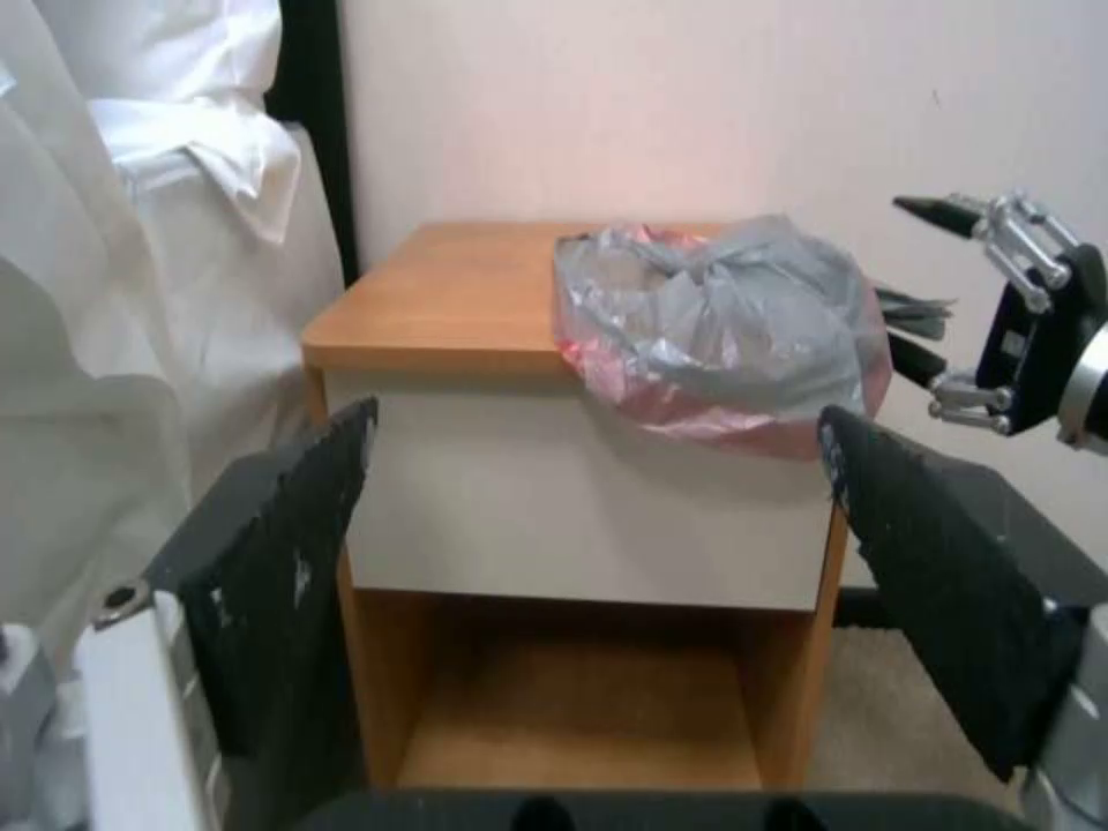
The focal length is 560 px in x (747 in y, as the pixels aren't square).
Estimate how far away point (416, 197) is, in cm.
66.2
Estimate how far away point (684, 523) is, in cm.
40.0
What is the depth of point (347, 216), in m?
0.654
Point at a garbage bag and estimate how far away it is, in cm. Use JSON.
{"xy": [721, 342], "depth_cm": 30.3}
